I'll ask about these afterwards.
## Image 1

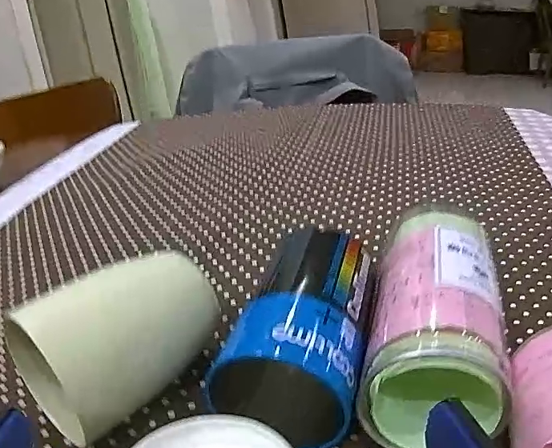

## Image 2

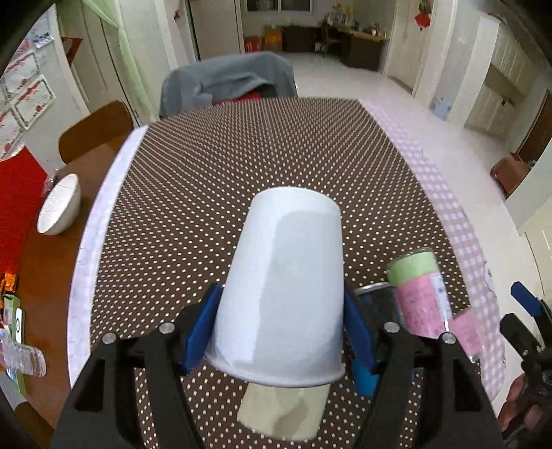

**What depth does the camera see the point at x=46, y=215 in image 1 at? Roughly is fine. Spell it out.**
Fifty-three centimetres

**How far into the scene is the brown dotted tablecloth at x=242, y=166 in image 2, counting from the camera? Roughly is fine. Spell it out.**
Thirty-six centimetres

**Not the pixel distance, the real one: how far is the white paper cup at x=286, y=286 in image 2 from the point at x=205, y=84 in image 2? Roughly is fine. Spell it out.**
Eighty centimetres

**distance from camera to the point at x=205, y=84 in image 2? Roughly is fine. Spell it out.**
Sixty centimetres

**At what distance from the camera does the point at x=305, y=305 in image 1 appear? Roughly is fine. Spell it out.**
Twenty-two centimetres

